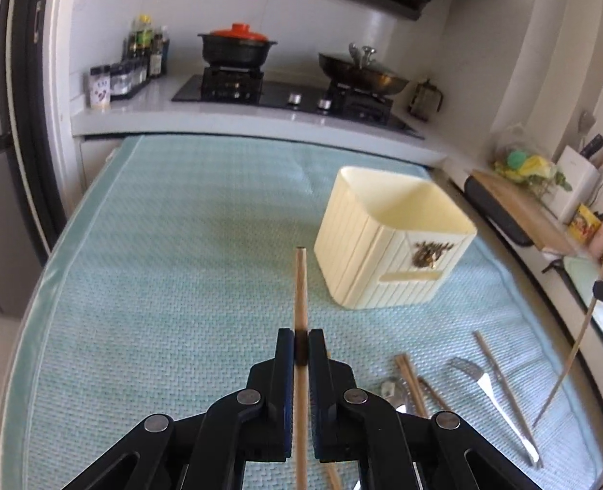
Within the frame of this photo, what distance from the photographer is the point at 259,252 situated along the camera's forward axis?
39.2 centimetres

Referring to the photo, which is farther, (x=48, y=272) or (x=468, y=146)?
(x=468, y=146)

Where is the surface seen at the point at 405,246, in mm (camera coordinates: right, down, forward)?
(105, 1, 290)

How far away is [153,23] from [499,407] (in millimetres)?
1387

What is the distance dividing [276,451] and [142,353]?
9.57 inches

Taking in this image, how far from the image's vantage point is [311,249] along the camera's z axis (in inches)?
16.58

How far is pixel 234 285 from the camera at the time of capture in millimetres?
337

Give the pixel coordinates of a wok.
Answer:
(363, 73)

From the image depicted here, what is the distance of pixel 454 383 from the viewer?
29.6 centimetres

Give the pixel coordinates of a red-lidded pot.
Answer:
(237,46)

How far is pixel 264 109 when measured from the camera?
27.31 inches

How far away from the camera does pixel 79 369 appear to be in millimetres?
210

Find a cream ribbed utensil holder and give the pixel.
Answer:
(397,242)

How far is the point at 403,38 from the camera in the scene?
102.1 centimetres

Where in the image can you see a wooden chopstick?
[301, 290]

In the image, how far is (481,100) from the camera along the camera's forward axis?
86.4 cm

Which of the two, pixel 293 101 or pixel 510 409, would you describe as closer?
pixel 510 409

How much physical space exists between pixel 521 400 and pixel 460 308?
17.2 cm

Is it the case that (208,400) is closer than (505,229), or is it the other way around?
(208,400)

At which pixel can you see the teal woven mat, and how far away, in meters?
(184, 281), 0.324 meters

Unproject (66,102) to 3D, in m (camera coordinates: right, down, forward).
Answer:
(-0.537, -0.340, 0.470)

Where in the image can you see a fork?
[489,387]

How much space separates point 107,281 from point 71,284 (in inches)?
1.93
